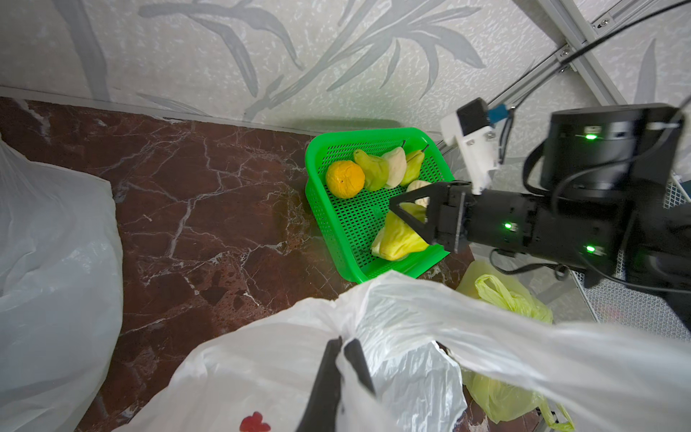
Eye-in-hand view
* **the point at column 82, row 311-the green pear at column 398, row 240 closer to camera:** The point at column 82, row 311
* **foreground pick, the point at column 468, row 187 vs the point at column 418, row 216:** The point at column 468, row 187
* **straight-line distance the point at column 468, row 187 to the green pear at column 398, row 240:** 6 in
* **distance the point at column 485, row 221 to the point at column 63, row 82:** 22 in
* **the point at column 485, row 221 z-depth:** 10 in
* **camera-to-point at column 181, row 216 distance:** 13 in
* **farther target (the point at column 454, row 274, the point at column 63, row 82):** The point at column 454, row 274
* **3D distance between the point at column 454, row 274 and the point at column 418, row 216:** 15 in
